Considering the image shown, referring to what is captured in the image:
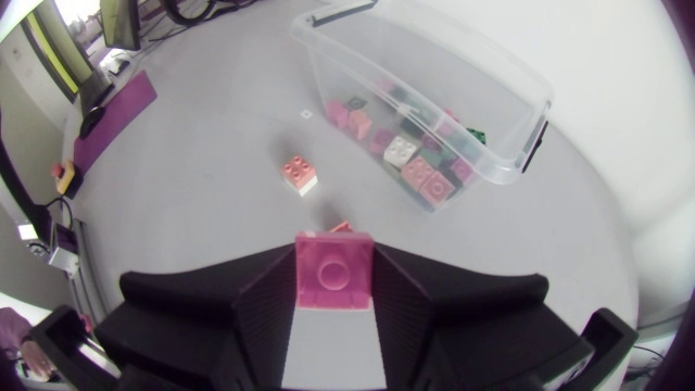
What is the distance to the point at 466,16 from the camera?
395 millimetres

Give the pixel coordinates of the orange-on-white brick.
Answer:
[299, 173]

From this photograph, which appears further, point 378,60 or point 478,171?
point 378,60

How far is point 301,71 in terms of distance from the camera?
46.0 centimetres

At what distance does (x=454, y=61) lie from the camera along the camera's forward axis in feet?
0.93

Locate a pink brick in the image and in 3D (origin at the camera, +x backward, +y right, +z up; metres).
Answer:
(333, 270), at (-0.096, -0.002, -0.036)

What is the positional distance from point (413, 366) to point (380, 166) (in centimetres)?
31.6

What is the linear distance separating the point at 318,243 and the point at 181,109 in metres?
0.50

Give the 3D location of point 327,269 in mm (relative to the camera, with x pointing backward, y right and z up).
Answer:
(-96, -4, -35)

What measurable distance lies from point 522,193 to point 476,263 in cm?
15.4

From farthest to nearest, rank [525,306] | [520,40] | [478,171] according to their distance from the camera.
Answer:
[520,40]
[478,171]
[525,306]

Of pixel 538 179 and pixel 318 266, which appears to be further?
pixel 538 179

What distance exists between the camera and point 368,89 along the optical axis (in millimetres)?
234

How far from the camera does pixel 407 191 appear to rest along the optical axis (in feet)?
1.08

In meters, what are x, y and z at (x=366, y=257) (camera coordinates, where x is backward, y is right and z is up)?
(-0.096, 0.012, -0.030)

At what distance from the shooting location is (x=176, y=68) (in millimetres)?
517

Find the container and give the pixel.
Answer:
[436,54]

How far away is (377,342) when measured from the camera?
24.5cm

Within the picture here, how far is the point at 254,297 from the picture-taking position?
0.05 meters

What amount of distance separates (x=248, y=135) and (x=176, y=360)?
39.8 cm
